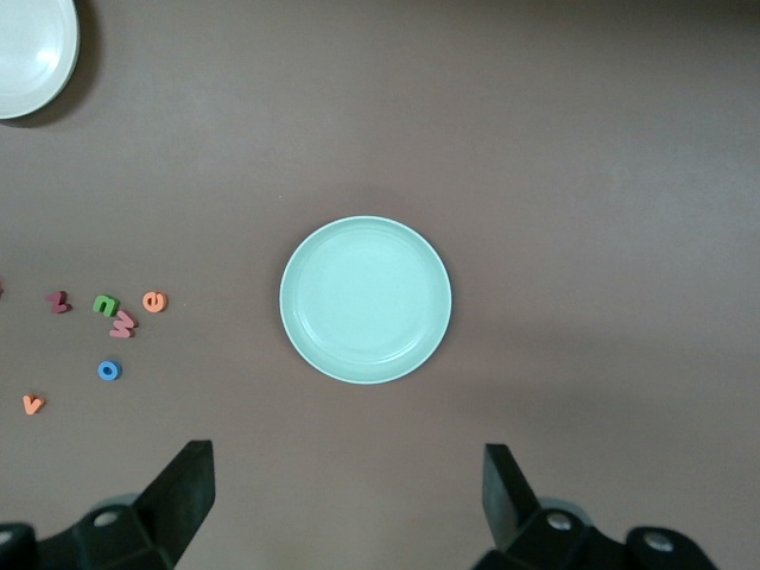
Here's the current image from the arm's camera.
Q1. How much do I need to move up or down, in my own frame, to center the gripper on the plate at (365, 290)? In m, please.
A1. About 0.011 m up.

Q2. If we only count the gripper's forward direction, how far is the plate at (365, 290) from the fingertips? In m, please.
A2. 0.390 m or so.

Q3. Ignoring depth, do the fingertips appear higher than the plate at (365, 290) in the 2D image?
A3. No.

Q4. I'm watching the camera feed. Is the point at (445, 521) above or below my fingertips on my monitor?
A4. In the picture, the point at (445, 521) is below the fingertips.

